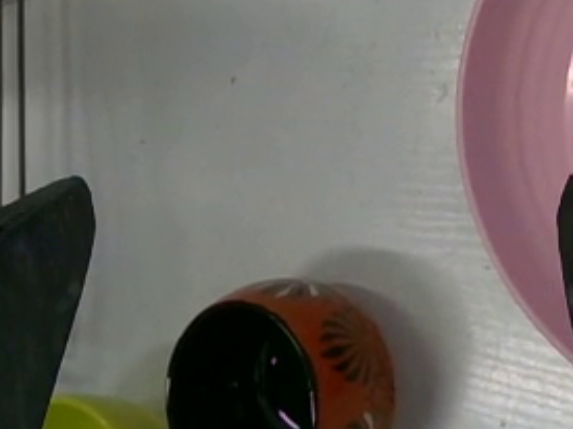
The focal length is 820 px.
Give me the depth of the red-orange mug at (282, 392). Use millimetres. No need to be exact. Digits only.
349
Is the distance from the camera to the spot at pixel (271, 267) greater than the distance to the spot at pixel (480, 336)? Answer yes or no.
yes
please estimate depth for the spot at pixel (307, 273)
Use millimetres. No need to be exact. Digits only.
358
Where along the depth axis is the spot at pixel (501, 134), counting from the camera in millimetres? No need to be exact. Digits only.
283
